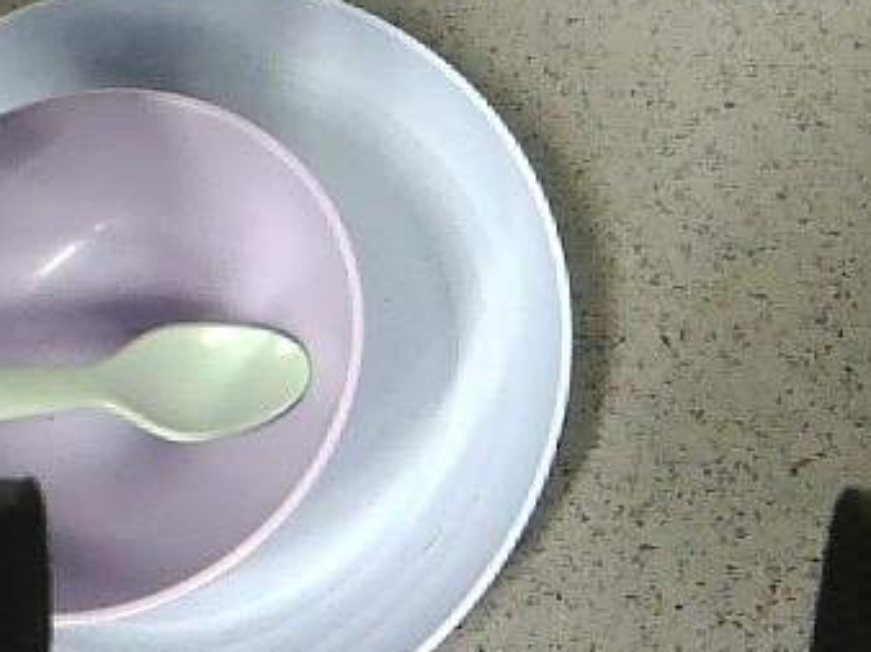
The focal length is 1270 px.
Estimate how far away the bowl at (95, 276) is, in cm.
32.4
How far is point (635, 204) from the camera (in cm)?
37.3
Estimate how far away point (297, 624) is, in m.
0.317
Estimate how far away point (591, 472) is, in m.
0.340
